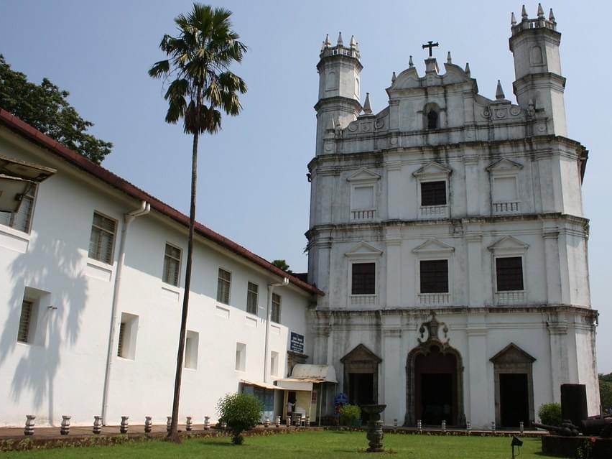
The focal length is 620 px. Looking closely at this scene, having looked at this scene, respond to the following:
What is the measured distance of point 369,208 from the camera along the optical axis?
30343 millimetres

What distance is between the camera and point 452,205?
95.1 ft

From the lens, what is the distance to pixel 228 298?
2269 centimetres

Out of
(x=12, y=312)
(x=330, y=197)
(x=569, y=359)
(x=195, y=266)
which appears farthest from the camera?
(x=330, y=197)

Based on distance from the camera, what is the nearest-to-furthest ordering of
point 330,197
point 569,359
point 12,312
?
point 12,312
point 569,359
point 330,197

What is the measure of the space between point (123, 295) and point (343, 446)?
7130mm

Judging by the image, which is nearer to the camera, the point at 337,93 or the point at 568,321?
the point at 568,321

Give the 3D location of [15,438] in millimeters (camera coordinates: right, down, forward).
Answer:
(-5149, 3705, 11150)

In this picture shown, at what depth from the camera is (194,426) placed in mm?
19279

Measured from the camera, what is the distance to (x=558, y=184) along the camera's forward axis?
27705mm

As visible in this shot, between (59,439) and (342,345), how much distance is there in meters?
18.1

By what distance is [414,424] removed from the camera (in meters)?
26.8

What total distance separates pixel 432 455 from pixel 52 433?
26.9 ft

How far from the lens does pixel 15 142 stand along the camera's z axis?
13.2 m

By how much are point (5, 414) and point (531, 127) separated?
24.5 meters

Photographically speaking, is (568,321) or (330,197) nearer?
(568,321)

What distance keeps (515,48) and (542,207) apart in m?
8.44

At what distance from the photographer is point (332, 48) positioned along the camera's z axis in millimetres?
33669

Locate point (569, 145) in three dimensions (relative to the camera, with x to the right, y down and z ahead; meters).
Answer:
(12.02, -3.84, 28.30)

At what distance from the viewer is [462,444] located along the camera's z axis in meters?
18.2

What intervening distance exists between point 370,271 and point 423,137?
7010 millimetres

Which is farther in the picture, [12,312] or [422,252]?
[422,252]

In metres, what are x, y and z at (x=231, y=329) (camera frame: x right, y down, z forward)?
(-2.69, 3.61, 22.64)
